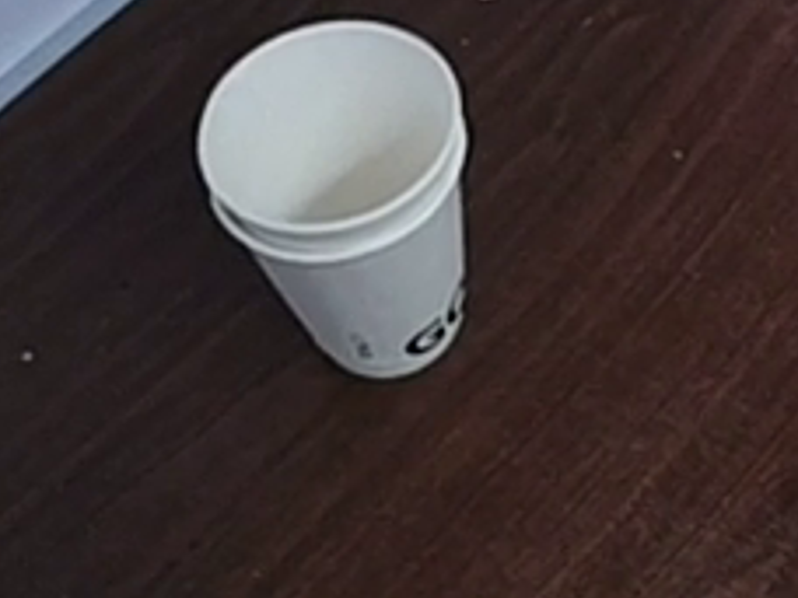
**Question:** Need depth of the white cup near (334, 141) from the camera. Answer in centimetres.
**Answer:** Approx. 41.8 centimetres.

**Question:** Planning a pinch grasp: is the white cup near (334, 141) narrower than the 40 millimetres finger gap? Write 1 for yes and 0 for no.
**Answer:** 0

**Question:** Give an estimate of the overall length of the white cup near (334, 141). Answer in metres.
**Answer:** Approx. 0.128 metres.

